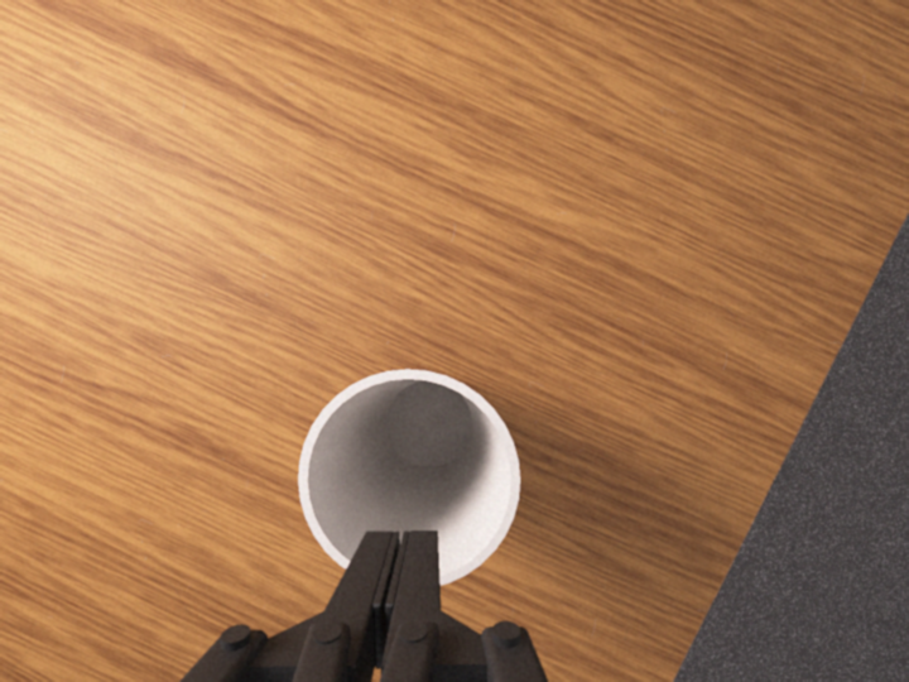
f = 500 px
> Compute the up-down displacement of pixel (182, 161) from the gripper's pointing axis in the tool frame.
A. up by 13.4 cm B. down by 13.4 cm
A. up by 13.4 cm
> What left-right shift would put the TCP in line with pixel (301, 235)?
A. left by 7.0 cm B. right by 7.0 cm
A. left by 7.0 cm
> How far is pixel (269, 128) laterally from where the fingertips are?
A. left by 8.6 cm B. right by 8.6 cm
A. left by 8.6 cm
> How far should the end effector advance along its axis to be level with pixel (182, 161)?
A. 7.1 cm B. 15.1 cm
B. 15.1 cm
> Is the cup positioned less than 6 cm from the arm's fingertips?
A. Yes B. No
B. No
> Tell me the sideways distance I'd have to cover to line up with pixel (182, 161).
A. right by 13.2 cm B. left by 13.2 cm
B. left by 13.2 cm
